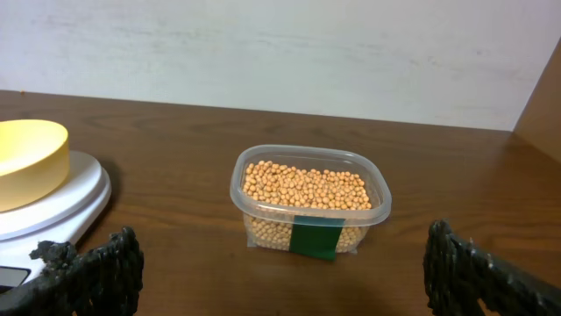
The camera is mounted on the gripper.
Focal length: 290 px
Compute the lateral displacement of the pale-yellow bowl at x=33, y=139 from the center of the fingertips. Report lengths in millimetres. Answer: The side offset from the fingertips to the pale-yellow bowl at x=33, y=139 works out to 276 millimetres left.
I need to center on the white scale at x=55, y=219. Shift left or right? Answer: To bring the tool in line with the white scale at x=55, y=219, nudge it left.
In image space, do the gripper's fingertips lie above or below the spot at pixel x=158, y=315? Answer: In the image, the gripper's fingertips are above the spot at pixel x=158, y=315.
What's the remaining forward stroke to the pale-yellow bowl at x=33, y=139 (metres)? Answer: Along where the gripper points, the separation between its tips and the pale-yellow bowl at x=33, y=139 is 0.222 metres.
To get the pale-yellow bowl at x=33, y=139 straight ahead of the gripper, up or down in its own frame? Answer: For pointing at the pale-yellow bowl at x=33, y=139, the required vertical shift in the end effector's frame is down.
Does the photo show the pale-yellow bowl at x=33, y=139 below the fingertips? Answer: No.
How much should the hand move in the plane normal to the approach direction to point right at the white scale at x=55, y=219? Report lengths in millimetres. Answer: Aligning the claw with the white scale at x=55, y=219 in gripper coordinates takes 210 millimetres left and 93 millimetres down.
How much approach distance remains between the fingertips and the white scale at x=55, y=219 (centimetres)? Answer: Depth-wise, along the approach, the white scale at x=55, y=219 lies in front of the fingers by 14.3 centimetres.
